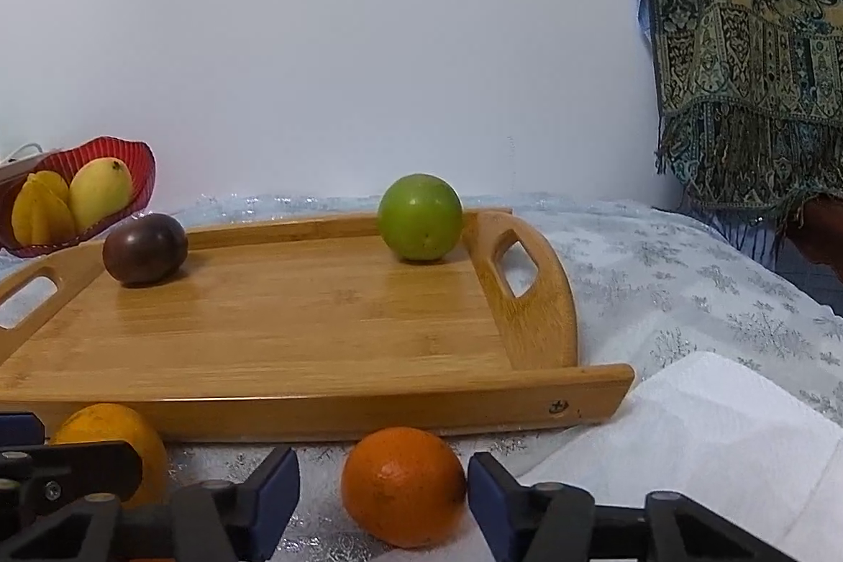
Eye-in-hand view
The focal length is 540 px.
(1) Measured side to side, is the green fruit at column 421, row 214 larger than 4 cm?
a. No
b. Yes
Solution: b
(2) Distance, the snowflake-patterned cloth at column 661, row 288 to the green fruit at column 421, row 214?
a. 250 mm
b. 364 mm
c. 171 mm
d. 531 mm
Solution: c
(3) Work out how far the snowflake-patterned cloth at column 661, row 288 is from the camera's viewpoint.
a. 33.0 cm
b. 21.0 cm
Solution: a
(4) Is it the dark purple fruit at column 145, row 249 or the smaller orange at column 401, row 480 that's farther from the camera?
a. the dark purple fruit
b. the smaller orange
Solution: a
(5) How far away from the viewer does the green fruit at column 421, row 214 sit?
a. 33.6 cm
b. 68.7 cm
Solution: a
